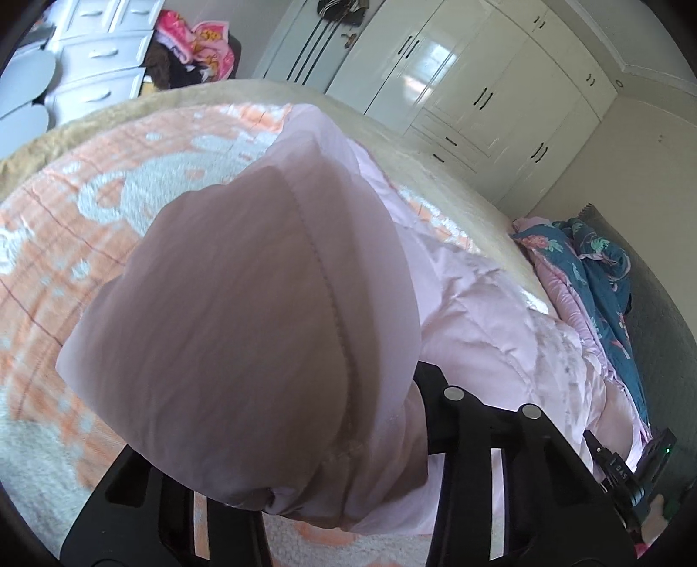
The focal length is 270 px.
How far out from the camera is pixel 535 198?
2.27 meters

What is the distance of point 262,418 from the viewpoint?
0.189ft

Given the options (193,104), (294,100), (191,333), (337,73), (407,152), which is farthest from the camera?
(337,73)

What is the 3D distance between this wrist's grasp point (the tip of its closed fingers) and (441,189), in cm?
88.6

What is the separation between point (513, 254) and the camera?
918 millimetres

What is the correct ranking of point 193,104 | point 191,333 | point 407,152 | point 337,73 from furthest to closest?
point 337,73 > point 407,152 > point 193,104 > point 191,333

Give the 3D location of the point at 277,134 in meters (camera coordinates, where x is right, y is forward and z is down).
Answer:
(-0.132, 0.436, -0.265)

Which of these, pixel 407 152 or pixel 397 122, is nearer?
pixel 407 152

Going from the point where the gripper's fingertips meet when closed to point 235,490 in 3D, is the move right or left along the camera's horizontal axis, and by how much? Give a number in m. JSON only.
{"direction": "left", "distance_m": 0.029}

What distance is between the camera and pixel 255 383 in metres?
0.06

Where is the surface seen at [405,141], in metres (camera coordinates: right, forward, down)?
(0.306, 1.282, -0.725)

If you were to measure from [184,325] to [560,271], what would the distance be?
1161 mm

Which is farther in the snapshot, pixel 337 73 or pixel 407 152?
pixel 337 73

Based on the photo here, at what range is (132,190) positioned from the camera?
19.4 cm

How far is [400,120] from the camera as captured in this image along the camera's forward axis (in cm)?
207.4

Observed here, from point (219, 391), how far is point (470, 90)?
2647 mm

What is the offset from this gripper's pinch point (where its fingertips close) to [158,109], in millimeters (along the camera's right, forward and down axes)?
(-333, 180, -331)

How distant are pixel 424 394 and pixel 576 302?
40.48 inches

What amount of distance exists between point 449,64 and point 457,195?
169.8cm

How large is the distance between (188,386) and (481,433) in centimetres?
7.7

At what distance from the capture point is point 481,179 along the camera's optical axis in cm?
229.3

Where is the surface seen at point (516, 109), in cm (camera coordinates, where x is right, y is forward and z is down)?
(156.6, 175.9, -156.7)

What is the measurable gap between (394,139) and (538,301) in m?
0.94

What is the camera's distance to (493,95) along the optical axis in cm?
174.2

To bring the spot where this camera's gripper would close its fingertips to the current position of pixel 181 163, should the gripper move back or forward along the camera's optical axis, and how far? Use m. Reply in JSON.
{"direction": "forward", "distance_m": 0.126}

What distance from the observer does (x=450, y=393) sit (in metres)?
0.07

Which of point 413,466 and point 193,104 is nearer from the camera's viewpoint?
point 413,466
